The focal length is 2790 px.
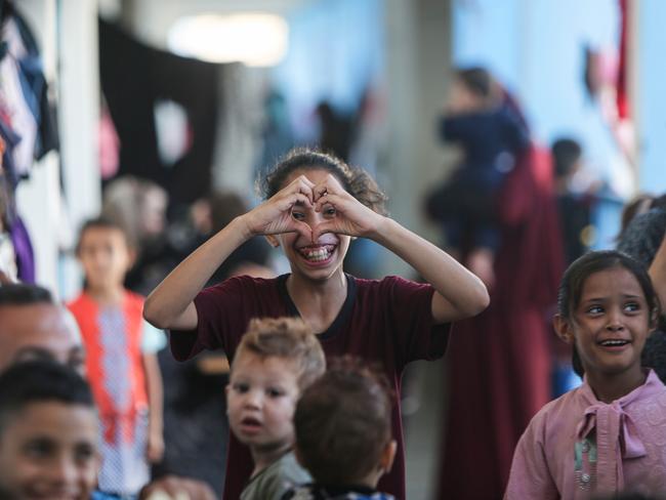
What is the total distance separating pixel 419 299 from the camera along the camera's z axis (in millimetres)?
6821

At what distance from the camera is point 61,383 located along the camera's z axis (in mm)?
5102

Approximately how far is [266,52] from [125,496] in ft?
65.3

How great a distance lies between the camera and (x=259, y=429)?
612 cm

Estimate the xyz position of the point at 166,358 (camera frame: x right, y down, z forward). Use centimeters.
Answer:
(-74, 48, 1236)

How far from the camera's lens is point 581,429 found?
686cm

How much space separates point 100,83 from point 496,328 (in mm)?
2510

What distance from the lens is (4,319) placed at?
5.92m

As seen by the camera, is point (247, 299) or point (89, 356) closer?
point (247, 299)

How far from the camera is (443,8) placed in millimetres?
27186

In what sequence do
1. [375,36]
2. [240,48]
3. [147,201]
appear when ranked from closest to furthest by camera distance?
1. [147,201]
2. [375,36]
3. [240,48]

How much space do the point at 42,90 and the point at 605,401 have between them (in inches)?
112

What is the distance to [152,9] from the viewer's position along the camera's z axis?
31811 millimetres

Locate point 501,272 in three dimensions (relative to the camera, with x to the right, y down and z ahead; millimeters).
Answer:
(916, 120, 15178)

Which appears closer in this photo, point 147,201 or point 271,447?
point 271,447

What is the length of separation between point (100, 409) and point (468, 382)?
4195mm

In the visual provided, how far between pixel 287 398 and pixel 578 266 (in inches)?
48.7

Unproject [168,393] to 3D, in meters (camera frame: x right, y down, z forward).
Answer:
(-0.73, 0.64, 12.39)

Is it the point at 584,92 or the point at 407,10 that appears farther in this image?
the point at 407,10

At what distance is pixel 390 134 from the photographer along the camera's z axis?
85.6 feet

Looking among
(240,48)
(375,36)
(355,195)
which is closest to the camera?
(355,195)

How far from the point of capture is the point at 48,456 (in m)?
4.95

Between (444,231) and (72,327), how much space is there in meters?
10.1
